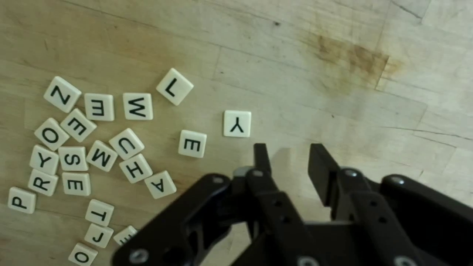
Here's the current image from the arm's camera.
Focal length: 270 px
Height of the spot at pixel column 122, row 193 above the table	0.0 in
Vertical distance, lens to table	7.4 in
